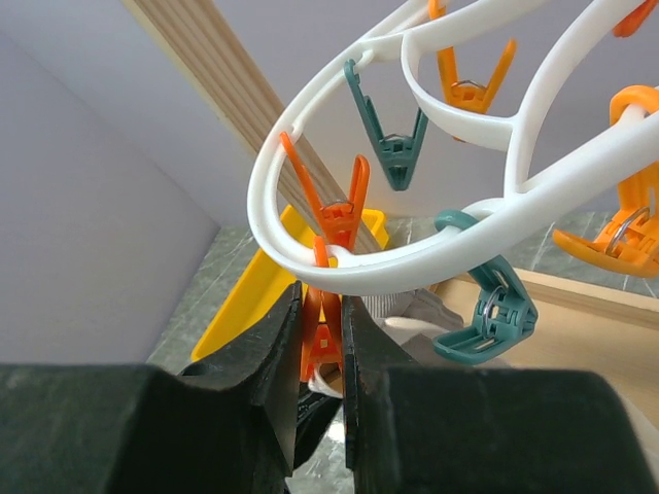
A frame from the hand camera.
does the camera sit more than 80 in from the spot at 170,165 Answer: No.
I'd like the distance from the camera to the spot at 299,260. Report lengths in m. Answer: Roughly 0.130 m.
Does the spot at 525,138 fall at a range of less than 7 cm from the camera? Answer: No.
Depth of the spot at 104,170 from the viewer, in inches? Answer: Roughly 33.0 in.
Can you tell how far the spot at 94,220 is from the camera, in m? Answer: Roughly 0.819 m.
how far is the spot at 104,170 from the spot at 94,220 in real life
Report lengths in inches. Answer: Roughly 4.3 in.
